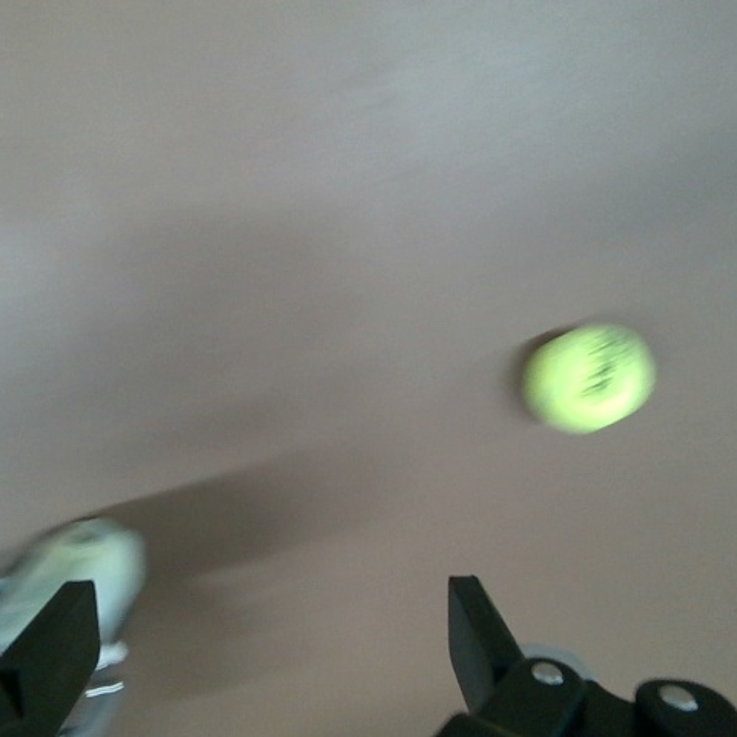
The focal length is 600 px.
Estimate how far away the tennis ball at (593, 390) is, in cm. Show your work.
Real size ~ 6.8 cm
Endpoints: (564, 332), (610, 424)
Size in pixels = sqrt((610 - 564)**2 + (424 - 332)**2) = 103 px
Depth = focal length * real size / size in pixels = 600 * 6.8 / 103 = 39.6 cm
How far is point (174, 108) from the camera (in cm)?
38.2
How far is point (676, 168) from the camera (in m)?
0.395
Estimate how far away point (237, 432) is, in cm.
45.3
